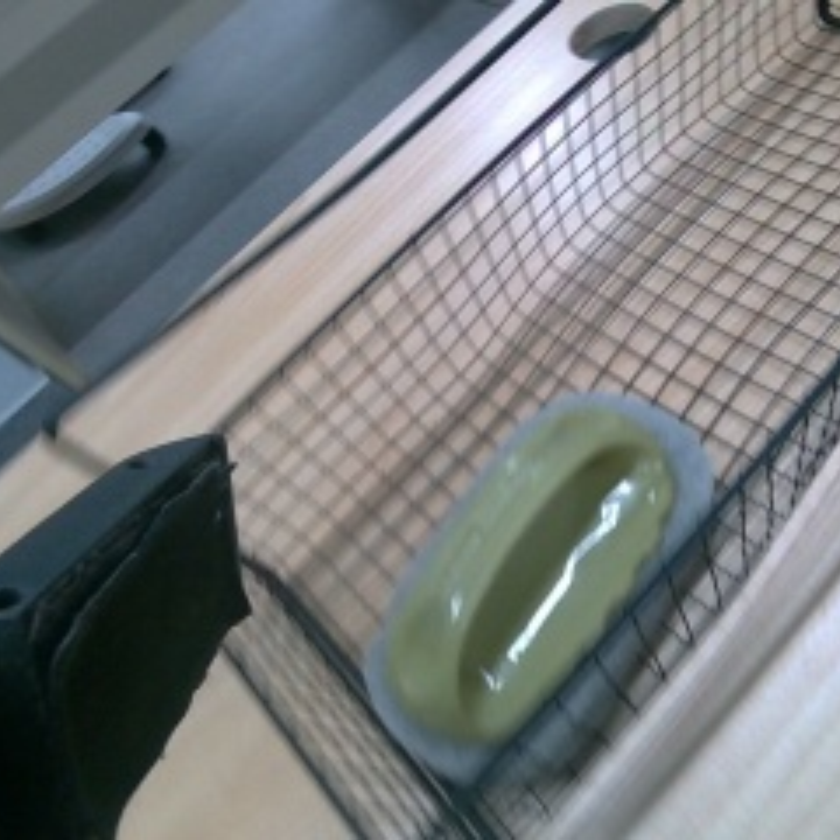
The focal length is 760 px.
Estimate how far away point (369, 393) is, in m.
0.340
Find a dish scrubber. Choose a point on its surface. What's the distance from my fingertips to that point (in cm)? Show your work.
Where the fingertips would meet: at (562, 470), depth ~ 11.4 cm
Dish scrubber: at (572, 519), depth ~ 23.2 cm
Forward = object depth - fingertip depth = 23.2 - 11.4 = 11.8 cm
Right of the fingertips ~ 1.3 cm
Down from the fingertips ~ 2.3 cm
Total distance = sqrt(forward**2 + right**2 + down**2) = sqrt(11.8**2 + 1.3**2 + 2.3**2) = 12.1 cm
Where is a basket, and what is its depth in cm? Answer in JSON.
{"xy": [705, 253], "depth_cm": 31.5}
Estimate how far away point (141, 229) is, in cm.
164.4
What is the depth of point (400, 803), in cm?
24.8
